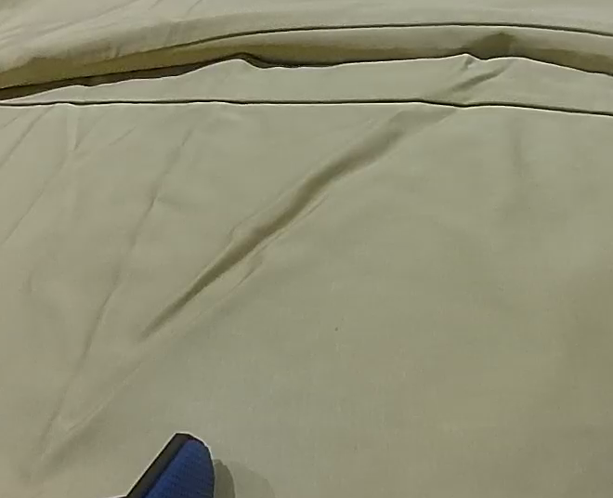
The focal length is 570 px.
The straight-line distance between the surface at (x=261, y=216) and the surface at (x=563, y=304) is 9.2 centimeters.
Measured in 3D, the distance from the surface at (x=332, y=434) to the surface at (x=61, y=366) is 8.2 centimeters.
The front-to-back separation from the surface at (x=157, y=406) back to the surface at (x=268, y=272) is 2.4 centimeters.
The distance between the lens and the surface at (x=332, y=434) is 12.1 centimeters.
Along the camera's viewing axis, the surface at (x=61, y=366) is 15.0 centimeters out.
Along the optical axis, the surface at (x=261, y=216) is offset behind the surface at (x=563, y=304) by 4.5 centimeters.
